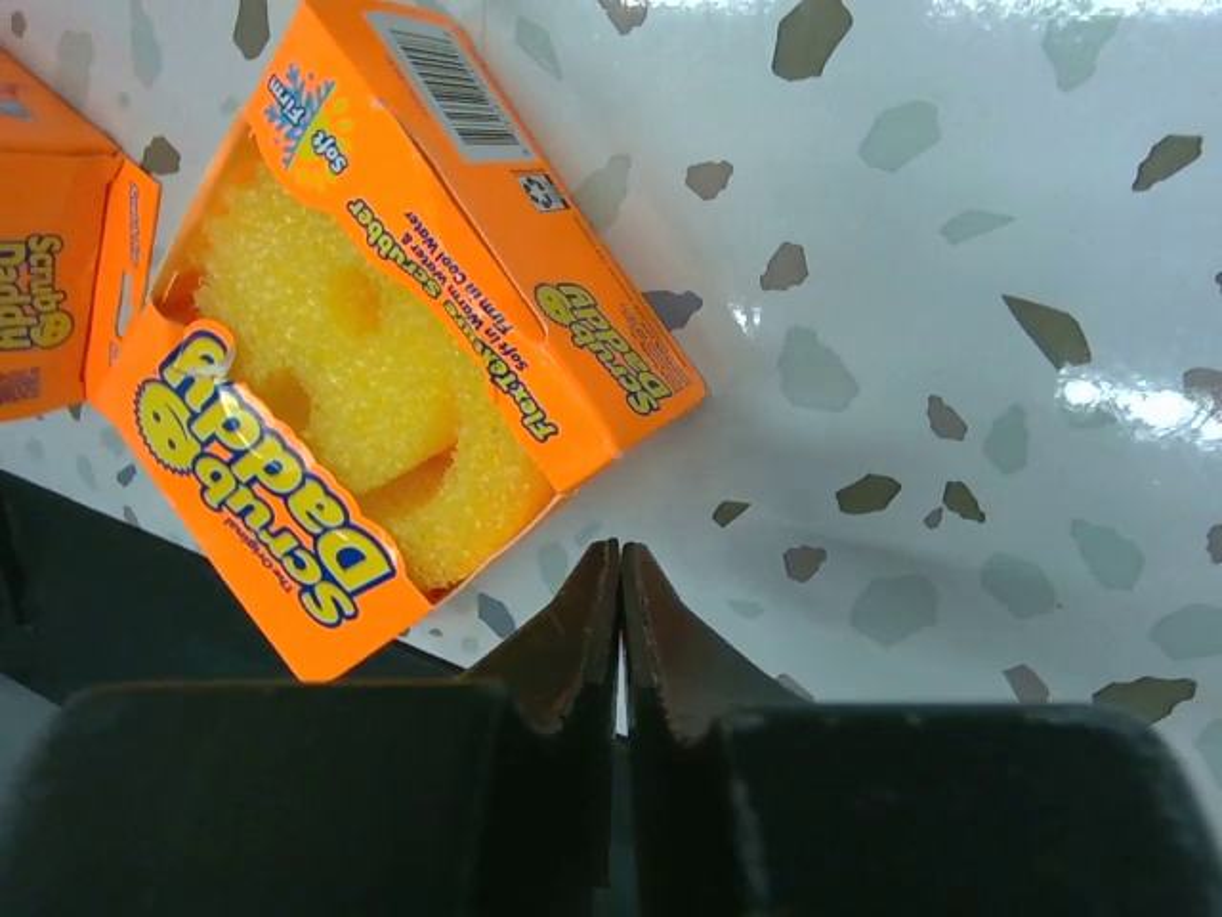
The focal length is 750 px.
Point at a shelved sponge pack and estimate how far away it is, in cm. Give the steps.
Pixel: (388, 348)
Edge pixels: (225, 143), (514, 540)
Size in the image = √((514 - 225)² + (540 - 143)²) = 491 px
Real size ≈ 10.3 cm
Depth = focal length · real size / size in the image = 750 · 10.3 / 491 = 15.7 cm
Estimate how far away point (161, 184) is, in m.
0.225
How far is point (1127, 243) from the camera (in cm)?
12.6
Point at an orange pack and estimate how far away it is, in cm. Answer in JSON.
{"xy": [79, 214], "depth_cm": 22.9}
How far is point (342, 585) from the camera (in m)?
0.185
